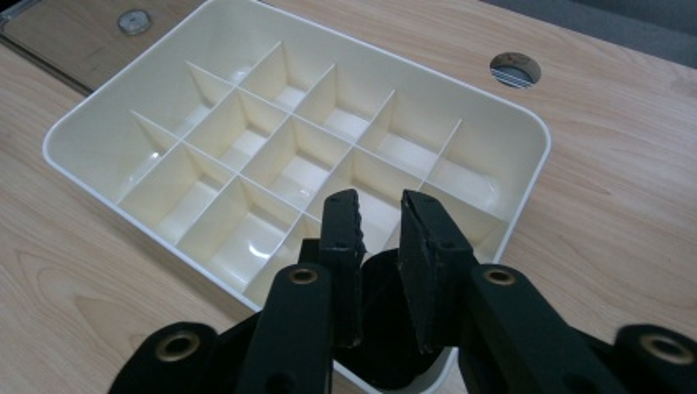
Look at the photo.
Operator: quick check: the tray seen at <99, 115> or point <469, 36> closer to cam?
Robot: The tray seen at <99, 115>
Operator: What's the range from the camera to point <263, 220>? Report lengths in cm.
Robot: Roughly 28.6 centimetres
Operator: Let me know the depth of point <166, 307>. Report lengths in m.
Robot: Roughly 0.259 metres
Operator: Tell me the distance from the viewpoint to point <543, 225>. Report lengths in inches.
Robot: Roughly 10.9 inches
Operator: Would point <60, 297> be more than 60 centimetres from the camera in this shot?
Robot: Nope
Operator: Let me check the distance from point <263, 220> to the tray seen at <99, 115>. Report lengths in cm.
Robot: Roughly 14.3 centimetres
